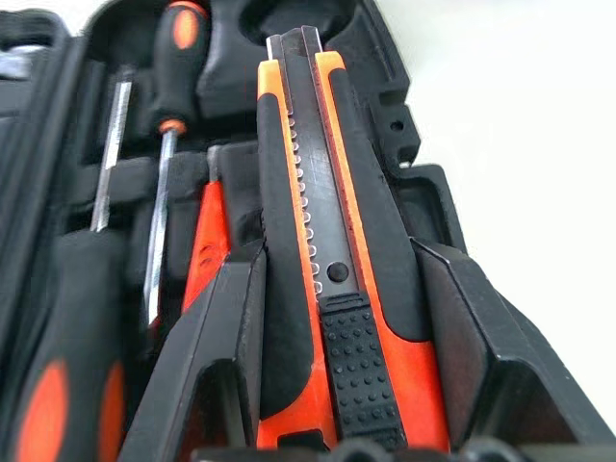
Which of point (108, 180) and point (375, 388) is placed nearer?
point (375, 388)

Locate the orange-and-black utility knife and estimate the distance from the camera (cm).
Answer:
(322,232), 10.4 cm

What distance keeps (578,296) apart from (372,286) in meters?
0.084

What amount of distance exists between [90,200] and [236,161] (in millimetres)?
58

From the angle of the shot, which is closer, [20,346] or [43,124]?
[20,346]

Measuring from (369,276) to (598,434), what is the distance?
0.166 ft

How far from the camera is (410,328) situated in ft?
0.278

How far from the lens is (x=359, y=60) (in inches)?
6.17

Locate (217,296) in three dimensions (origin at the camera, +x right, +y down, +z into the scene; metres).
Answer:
(-0.017, 0.012, 0.073)

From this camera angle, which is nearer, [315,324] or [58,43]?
[315,324]

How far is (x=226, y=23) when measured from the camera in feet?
0.595

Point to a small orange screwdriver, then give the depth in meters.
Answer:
[208, 245], 0.123 meters

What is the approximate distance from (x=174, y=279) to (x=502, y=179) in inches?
5.14

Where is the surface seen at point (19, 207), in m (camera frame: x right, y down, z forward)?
(-0.106, -0.009, 0.138)

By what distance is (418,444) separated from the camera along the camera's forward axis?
7.3 cm

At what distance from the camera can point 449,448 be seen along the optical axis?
7.3cm

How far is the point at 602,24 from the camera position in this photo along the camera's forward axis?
0.606 ft

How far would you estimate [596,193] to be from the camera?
0.143m

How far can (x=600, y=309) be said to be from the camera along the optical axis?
4.84 inches
